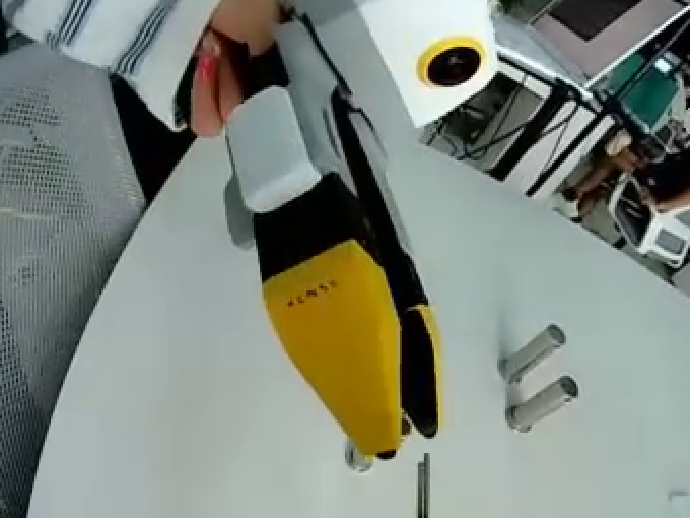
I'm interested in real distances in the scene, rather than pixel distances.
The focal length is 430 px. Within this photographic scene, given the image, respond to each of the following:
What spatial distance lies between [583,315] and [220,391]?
1.388 ft

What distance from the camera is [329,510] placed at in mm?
219

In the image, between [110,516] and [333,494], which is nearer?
[110,516]

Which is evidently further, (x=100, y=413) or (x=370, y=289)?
(x=100, y=413)

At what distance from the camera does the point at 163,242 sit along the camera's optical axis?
12.23 inches

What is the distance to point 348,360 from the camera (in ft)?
0.347

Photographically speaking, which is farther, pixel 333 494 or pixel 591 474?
pixel 591 474

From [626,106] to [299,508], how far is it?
1.895 metres

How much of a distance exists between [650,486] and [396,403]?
41.4cm

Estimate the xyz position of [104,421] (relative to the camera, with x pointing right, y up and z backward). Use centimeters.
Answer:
(-14.2, -8.5, -20.8)

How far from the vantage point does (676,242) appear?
170.7 cm

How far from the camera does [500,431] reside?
301 mm

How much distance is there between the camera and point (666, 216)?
161.7 centimetres

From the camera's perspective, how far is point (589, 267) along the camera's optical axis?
55.6 centimetres

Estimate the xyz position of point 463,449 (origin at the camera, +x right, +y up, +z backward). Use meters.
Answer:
(0.084, -0.136, -0.279)

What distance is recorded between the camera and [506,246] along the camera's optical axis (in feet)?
1.599

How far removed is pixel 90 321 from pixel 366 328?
0.225m
